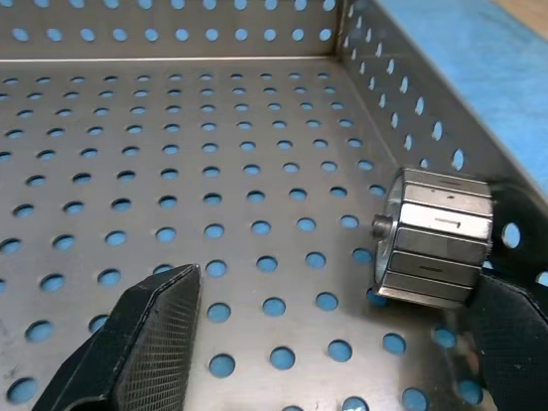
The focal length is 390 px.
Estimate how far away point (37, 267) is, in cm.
11.3
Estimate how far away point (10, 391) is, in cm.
9.1
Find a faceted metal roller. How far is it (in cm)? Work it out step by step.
Position in the image: (432, 232)
Edges: (419, 303), (442, 175)
Span in the image = sqrt((442 - 419)**2 + (303 - 175)**2) = 130 px
Real span ~ 3.3 cm
Distance = focal length * real span / span in the image = 390 * 3.3 / 130 = 9.9 cm
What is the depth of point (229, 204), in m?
0.134
